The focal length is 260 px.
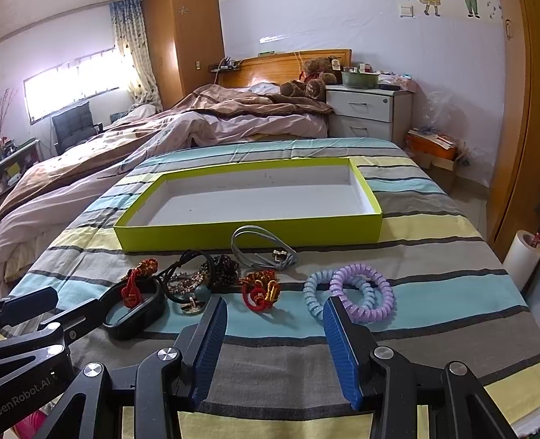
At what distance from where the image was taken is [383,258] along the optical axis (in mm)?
220

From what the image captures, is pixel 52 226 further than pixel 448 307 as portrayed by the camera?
Yes

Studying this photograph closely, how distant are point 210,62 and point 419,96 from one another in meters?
2.032

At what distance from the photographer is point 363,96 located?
1196mm

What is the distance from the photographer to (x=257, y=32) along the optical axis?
6.585 ft

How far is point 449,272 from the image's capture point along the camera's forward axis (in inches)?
7.56

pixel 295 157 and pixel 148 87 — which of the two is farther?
pixel 148 87

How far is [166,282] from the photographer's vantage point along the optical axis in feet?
0.669

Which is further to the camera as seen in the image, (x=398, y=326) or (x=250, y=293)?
(x=250, y=293)

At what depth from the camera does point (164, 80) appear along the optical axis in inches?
94.13

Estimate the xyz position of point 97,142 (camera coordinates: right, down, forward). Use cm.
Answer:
(-119.8, -55.8, 146.6)

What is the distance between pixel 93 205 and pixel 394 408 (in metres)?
0.506

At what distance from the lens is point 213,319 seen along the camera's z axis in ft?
0.321

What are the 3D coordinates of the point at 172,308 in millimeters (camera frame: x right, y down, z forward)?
(-80, 72, 194)

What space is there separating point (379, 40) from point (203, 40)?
1.743 meters

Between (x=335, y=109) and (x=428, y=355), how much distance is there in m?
1.434

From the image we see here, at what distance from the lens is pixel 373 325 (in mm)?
161
